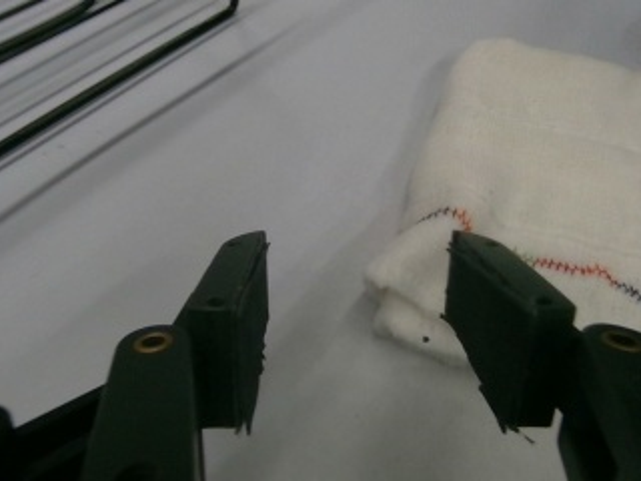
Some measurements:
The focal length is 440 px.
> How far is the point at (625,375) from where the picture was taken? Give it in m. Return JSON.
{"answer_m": 0.060}
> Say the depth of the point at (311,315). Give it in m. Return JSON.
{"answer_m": 0.144}
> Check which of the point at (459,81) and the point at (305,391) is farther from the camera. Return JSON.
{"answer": "point at (459,81)"}
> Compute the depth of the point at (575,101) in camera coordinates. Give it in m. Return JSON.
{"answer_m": 0.176}
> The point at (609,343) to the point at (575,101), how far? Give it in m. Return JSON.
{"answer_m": 0.144}
